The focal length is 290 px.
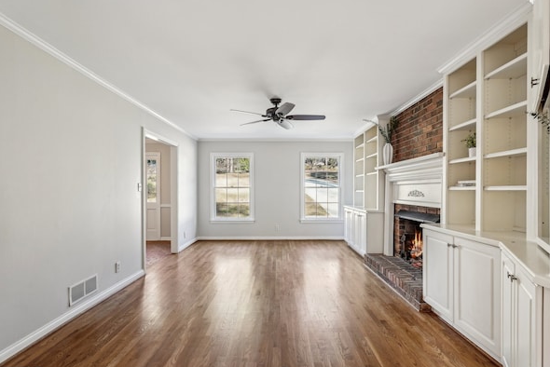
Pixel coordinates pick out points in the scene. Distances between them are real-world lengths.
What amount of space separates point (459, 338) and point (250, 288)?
235cm

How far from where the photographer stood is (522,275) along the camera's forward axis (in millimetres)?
1565

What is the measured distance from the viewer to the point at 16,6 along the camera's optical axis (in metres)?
2.09

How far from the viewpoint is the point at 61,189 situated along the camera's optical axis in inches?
112

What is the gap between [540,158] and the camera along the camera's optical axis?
2.02 meters

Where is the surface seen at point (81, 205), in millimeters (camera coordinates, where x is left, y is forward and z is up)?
(2037, 3119, -234)

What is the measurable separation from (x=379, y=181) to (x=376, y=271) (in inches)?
62.4

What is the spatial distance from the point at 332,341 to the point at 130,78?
3501 mm

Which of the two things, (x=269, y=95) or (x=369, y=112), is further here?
(x=369, y=112)

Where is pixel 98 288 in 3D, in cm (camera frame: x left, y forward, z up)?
(203, 339, -121)

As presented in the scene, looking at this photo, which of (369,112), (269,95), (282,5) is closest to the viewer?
(282,5)

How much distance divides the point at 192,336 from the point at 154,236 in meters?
5.54

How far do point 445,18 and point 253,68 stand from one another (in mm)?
1772

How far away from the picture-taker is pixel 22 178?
95.5 inches

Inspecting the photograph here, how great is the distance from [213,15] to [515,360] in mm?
2999

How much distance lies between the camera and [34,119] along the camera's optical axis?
2551 millimetres

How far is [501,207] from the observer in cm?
258

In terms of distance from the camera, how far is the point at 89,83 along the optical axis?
3.29 meters

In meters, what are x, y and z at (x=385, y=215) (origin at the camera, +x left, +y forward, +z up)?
(-1.96, 5.11, -0.57)

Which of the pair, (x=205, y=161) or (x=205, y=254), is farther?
(x=205, y=161)

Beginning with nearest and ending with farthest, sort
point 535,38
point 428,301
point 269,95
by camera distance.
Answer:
point 535,38, point 428,301, point 269,95

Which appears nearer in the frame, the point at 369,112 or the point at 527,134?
the point at 527,134

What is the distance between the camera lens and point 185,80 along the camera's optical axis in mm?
3478
